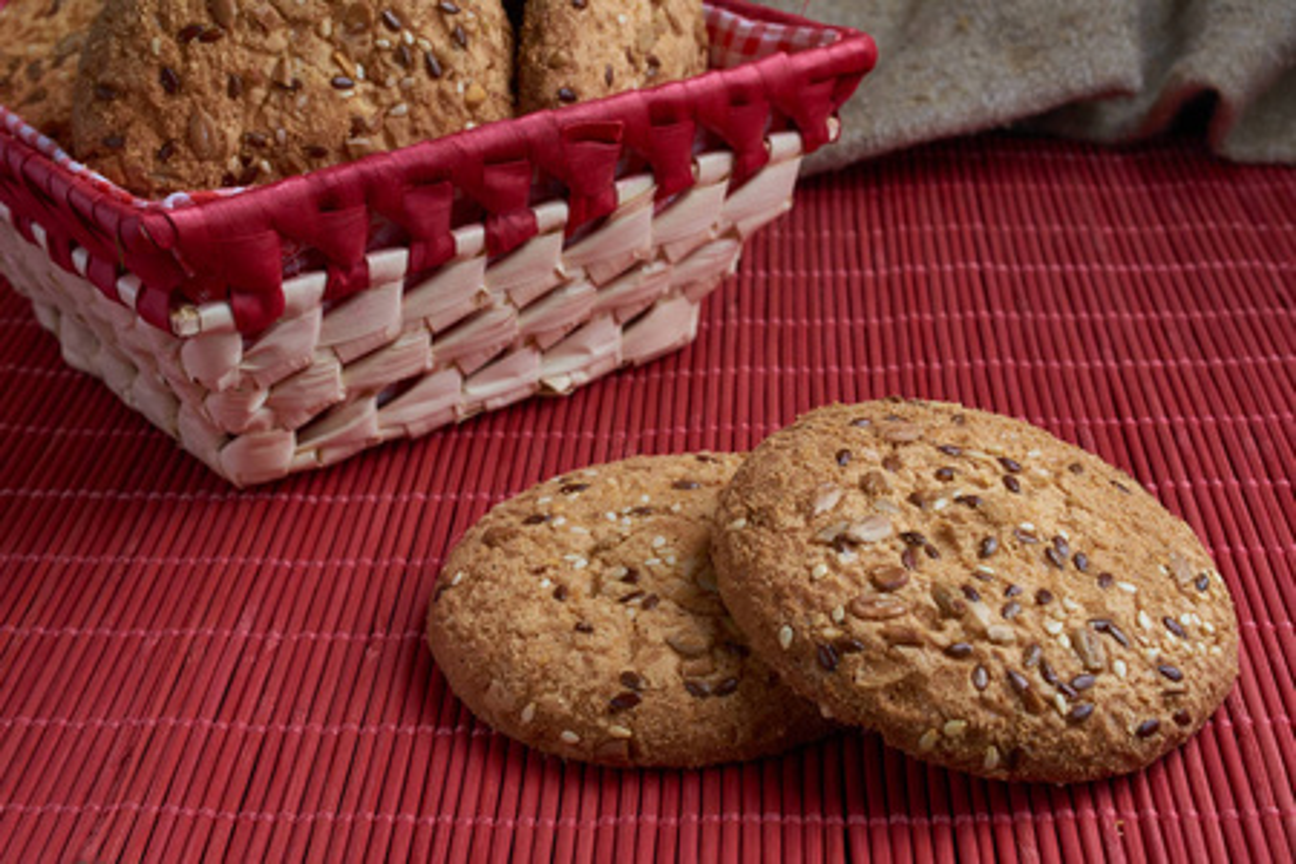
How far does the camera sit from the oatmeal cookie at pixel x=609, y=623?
Somewhere near 33.2 centimeters.
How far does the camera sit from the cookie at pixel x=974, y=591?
Somewhere near 31.8 centimeters.
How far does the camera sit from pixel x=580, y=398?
Somewhere near 42.0 centimeters.
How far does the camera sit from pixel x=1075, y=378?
Somewhere near 42.8 centimeters.
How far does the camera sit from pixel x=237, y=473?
Somewhere near 38.3 centimeters.
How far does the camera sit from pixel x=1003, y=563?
Somewhere near 32.3 centimeters.
